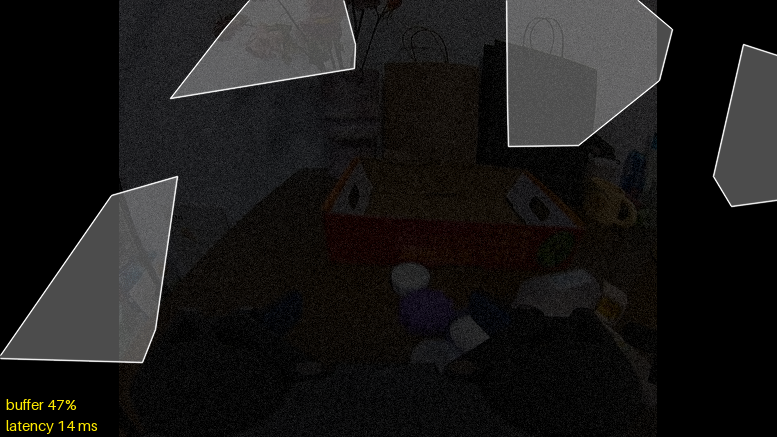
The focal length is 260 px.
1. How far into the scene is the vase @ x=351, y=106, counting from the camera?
18.7 inches.
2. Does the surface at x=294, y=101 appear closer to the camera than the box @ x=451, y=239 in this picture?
No.
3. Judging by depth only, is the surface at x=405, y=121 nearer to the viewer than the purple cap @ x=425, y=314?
No.
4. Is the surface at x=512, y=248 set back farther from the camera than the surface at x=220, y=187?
No.
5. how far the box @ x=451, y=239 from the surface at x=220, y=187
31.6 inches.
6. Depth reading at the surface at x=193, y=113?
24.9 inches.
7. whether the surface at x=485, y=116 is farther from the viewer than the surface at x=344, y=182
Yes.
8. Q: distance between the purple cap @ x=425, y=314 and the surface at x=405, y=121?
17.1 inches.
